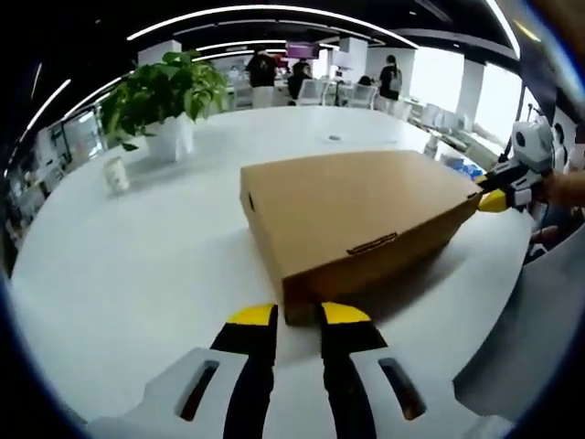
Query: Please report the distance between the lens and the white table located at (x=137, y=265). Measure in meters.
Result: About 0.202 m.
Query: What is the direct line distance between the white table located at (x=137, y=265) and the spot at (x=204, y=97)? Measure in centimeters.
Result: About 39.9 cm.
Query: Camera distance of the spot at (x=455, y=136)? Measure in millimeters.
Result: About 2524 mm.
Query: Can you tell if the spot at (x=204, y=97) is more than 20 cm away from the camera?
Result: Yes.
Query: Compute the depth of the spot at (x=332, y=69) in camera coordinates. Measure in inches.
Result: About 117.2 in.
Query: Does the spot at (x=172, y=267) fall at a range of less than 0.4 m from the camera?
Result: Yes.
